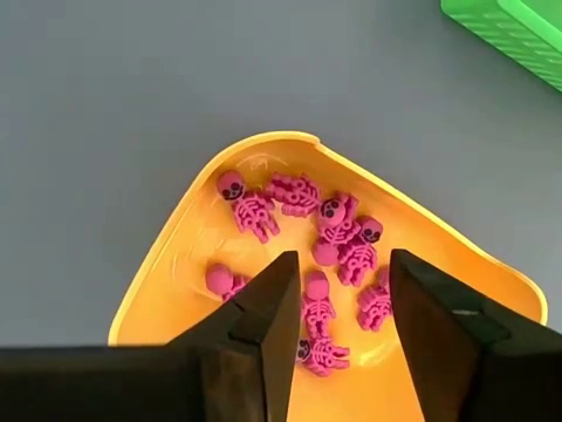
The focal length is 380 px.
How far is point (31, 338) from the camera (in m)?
0.168
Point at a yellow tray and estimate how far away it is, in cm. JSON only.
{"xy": [170, 300], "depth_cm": 16.0}
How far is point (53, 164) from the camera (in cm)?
14.9
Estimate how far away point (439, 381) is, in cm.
7.6
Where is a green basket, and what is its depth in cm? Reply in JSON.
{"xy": [555, 46], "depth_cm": 12.1}
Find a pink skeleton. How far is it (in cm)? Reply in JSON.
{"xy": [253, 205], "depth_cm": 16.0}
